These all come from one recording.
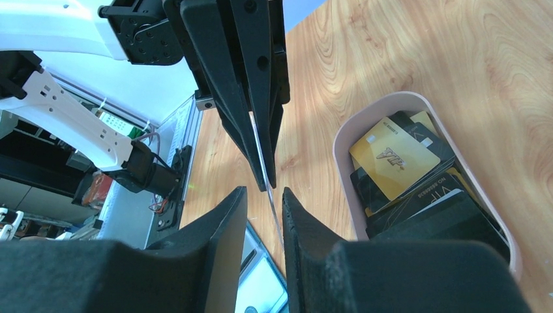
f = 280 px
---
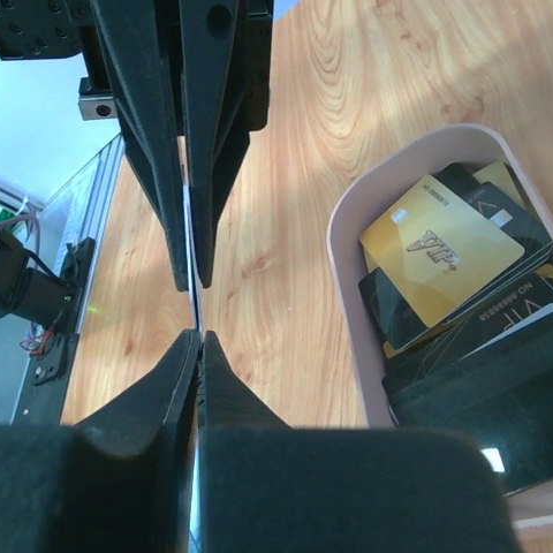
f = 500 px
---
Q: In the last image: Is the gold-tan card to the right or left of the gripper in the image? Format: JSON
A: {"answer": "right"}
